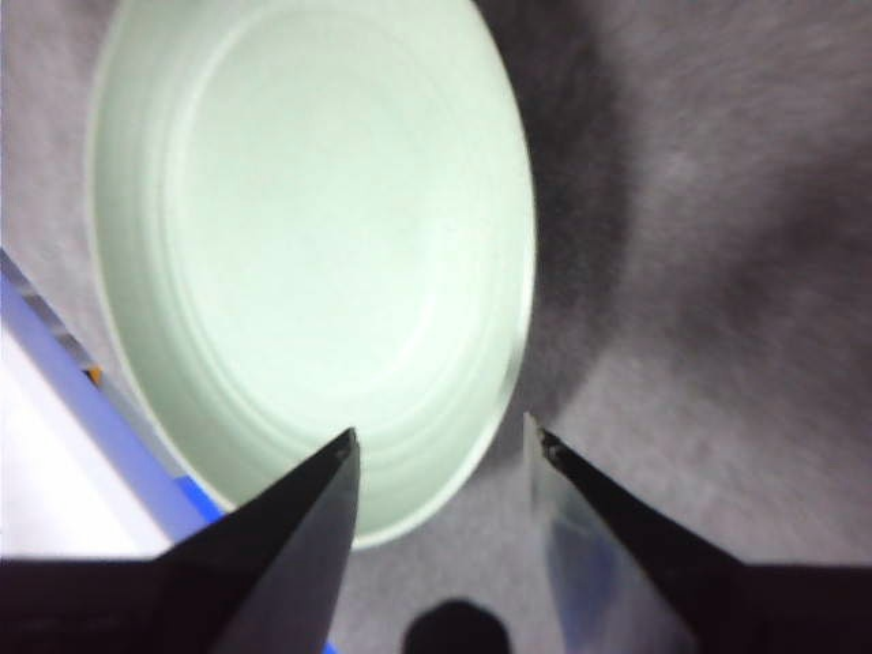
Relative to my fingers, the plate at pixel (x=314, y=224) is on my left.
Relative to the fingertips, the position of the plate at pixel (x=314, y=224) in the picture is higher.
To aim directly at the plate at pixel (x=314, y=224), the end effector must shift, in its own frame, up.
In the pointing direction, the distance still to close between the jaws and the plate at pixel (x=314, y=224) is 9.1 centimeters.
